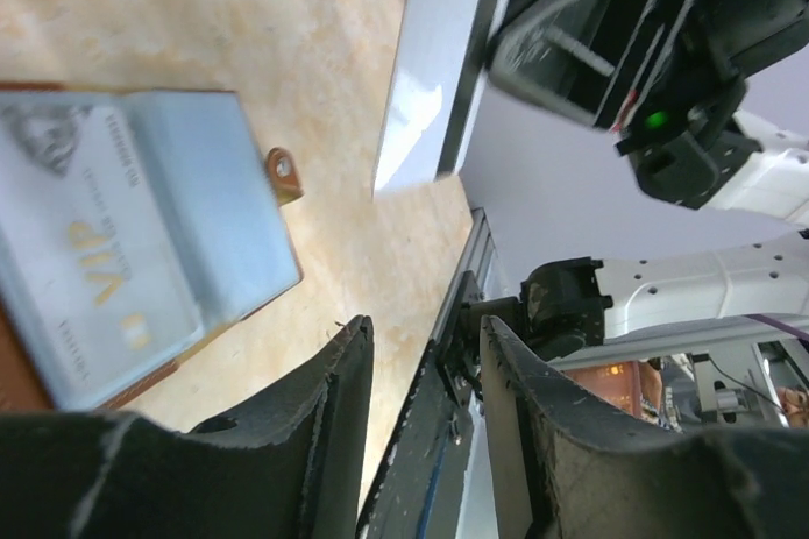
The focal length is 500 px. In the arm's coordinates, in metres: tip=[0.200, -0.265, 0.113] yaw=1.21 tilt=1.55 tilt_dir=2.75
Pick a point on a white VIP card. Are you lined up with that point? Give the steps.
White VIP card: pixel (51, 155)
Spot straight below the gripper: (167, 386)
Gap right in the picture ≈ -0.076 m
Gap up in the picture ≈ 0.040 m
Picture right, in the arm's axes = (cos(yaw), sin(yaw)) = (cos(1.21), sin(1.21)) = (0.353, 0.936)
Picture up, in the arm's axes = (-sin(yaw), cos(yaw)) = (-0.936, 0.353)
Move = gap right · picture right + gap up · picture up = -0.076 · (0.353, 0.936) + 0.040 · (-0.936, 0.353) = (-0.064, -0.057) m
Goal = tip + move = (0.200, -0.265) + (-0.064, -0.057) = (0.136, -0.322) m
Distance to move = √((-0.064)² + (-0.057)²) = 0.086 m
Lined up (within 0.02 m)? 0.086 ≥ 0.02, so no
